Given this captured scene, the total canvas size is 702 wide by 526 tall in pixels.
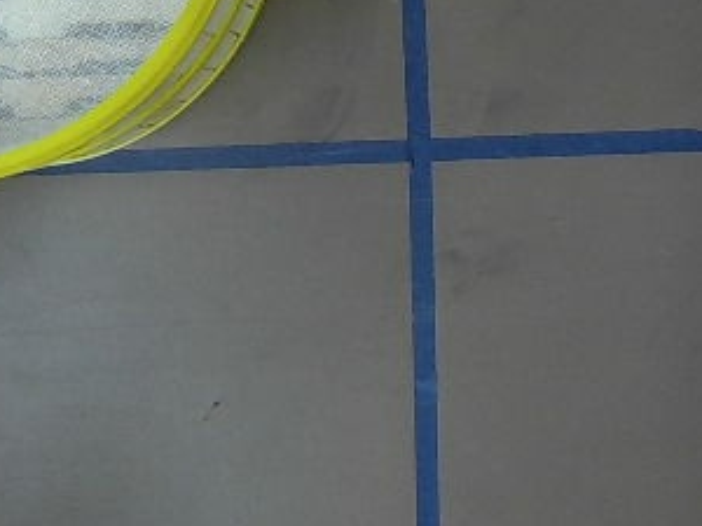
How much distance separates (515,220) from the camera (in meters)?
0.47

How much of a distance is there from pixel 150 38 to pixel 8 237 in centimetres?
14.5

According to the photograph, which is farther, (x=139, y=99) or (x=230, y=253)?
(x=230, y=253)

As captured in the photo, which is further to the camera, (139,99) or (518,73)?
(518,73)

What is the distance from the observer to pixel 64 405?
48.9 cm

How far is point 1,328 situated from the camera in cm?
48.4

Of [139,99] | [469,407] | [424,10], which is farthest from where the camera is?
[469,407]

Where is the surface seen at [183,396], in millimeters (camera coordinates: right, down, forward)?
(-74, 58, 487)

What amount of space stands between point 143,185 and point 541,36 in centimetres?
18.3

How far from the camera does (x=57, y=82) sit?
381 millimetres

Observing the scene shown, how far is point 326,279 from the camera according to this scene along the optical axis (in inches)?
18.70

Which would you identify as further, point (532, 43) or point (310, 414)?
point (310, 414)

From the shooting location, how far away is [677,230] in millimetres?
466

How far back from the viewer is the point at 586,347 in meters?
0.48

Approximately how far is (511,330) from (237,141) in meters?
0.14

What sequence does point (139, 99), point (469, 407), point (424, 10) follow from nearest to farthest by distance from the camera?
point (139, 99)
point (424, 10)
point (469, 407)

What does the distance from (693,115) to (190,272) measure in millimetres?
227

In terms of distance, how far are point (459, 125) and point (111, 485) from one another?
22.3 centimetres

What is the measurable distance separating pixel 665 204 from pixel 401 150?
0.380ft

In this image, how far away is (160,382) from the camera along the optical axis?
0.49 m

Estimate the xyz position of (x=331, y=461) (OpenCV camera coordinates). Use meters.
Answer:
(-0.009, 0.087, 0.490)

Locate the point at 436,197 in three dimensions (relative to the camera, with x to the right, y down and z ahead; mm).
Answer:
(37, -28, 467)

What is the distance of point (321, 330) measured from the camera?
0.48 metres
